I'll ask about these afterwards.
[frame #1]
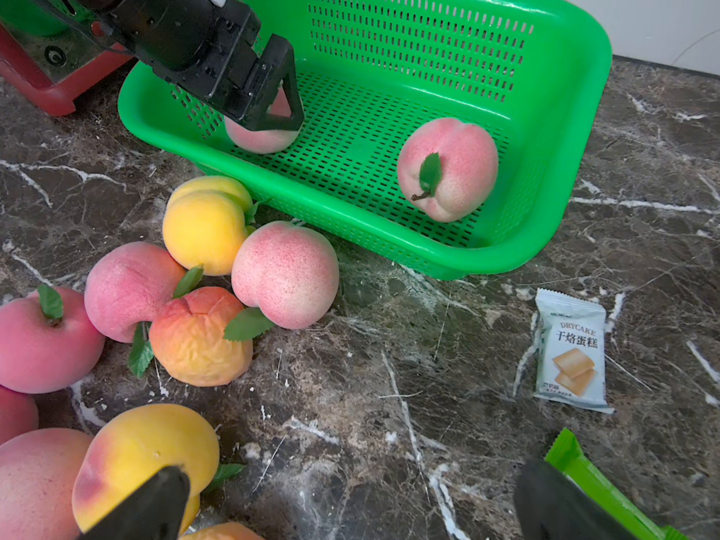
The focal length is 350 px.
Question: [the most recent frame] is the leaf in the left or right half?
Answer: Left

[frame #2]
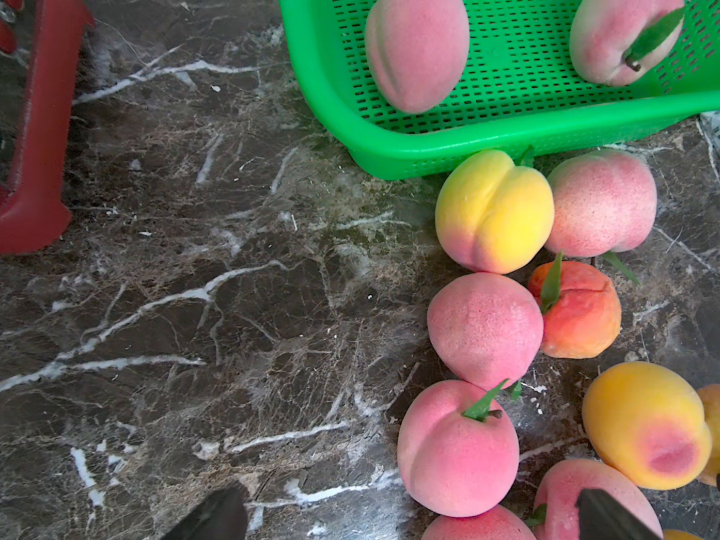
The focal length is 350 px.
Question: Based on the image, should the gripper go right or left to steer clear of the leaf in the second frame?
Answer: Left

